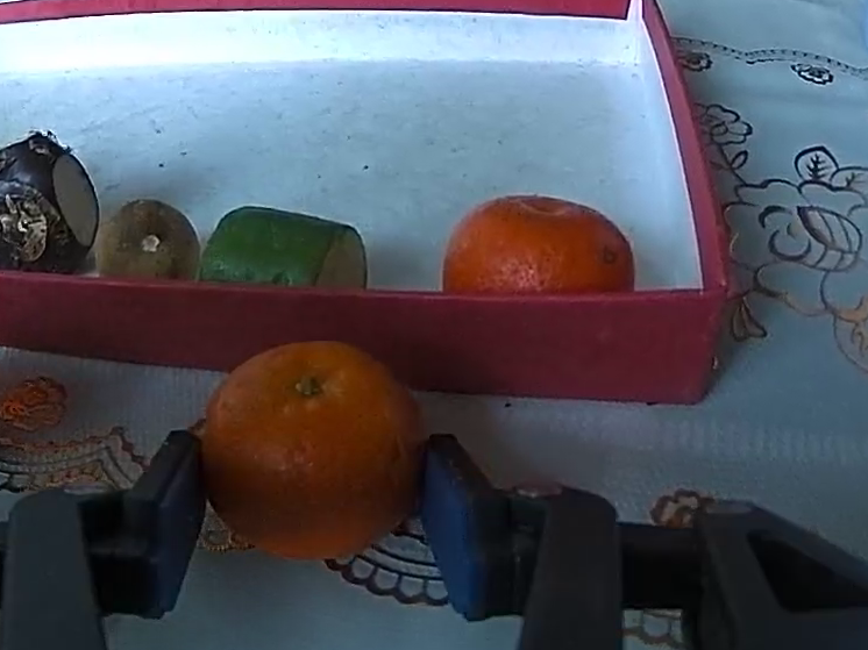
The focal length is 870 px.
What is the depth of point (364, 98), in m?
0.320
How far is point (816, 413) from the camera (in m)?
0.174
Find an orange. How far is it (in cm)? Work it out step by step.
Location: (313, 440)
Endpoints: (203, 450), (420, 450)
Size in pixels = 420 − 203 = 217 px
Real size ≈ 3.5 cm
Depth = focal length × real size / size in pixels = 870 × 3.5 / 217 = 14.0 cm
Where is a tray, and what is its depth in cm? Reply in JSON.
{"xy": [378, 104], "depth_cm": 31.4}
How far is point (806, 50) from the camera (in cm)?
32.9
